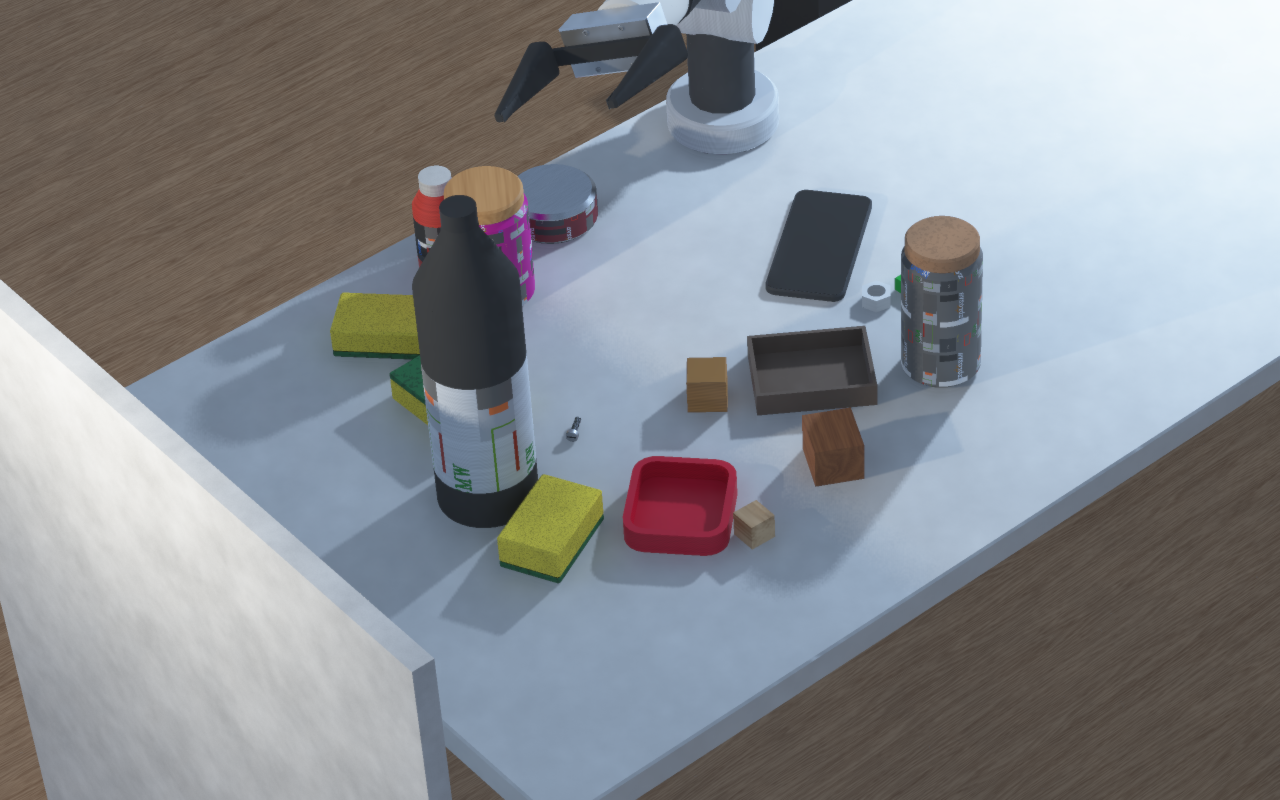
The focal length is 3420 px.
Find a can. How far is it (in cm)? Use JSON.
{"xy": [559, 202], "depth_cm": 318.2}
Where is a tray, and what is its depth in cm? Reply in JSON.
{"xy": [812, 370], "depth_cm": 303.3}
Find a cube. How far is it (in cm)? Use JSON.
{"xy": [754, 524], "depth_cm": 285.4}
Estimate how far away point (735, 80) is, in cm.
325.3
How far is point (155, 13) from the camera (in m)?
4.944
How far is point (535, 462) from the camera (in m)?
2.905
